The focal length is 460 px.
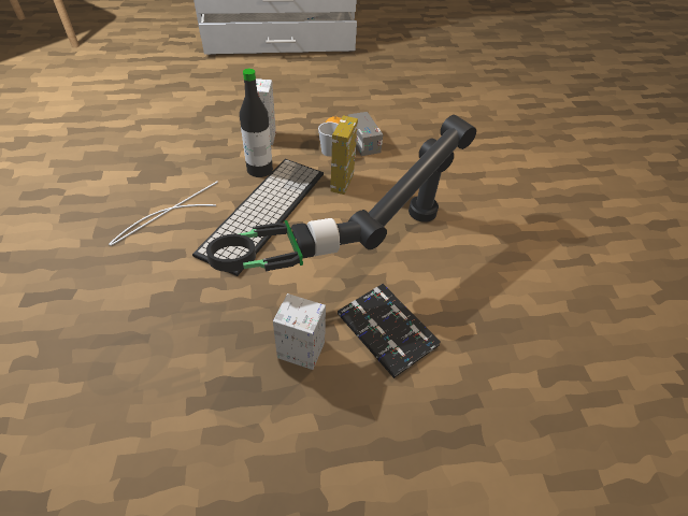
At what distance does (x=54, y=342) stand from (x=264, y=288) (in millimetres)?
447

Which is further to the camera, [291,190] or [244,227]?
[291,190]

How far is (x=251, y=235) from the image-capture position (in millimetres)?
947

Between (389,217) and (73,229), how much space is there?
80.5 cm

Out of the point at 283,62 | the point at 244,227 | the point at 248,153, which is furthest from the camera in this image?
the point at 283,62

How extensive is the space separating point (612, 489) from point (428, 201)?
2.390ft

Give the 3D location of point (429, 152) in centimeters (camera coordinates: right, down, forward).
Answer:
(19.6, -24.3, 106.3)

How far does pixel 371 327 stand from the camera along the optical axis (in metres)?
1.008

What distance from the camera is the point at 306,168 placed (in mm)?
1353

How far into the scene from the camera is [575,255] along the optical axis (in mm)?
1198

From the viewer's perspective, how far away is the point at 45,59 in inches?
68.00

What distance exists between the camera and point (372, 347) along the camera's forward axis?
3.199 feet

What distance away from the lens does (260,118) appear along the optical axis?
1.206 meters

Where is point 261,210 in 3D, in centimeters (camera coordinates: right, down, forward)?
(-21.9, -12.7, 123.2)

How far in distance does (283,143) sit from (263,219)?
0.360m

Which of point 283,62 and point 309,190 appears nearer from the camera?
point 309,190

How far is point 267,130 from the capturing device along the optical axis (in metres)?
1.248

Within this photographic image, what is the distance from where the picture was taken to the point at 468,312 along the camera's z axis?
1064 mm

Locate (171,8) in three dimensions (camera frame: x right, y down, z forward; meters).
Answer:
(-0.775, -1.123, 2.081)

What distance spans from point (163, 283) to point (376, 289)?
49.5 centimetres

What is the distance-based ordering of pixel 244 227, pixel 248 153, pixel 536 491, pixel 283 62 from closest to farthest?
1. pixel 536 491
2. pixel 244 227
3. pixel 248 153
4. pixel 283 62

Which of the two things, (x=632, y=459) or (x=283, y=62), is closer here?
(x=632, y=459)

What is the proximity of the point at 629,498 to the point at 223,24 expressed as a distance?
5.990ft
